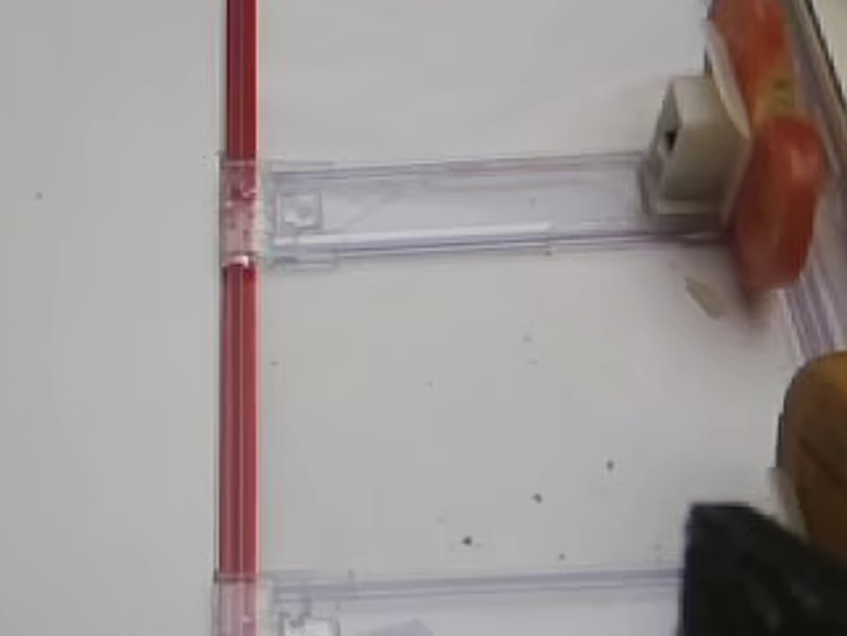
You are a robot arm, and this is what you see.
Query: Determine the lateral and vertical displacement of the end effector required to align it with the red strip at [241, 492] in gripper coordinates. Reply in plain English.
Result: The in-plane displacement from the gripper axis to the red strip at [241, 492] amounts to 1.2 centimetres left and 11.0 centimetres down.
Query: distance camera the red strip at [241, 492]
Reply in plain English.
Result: Approximately 35.8 centimetres.
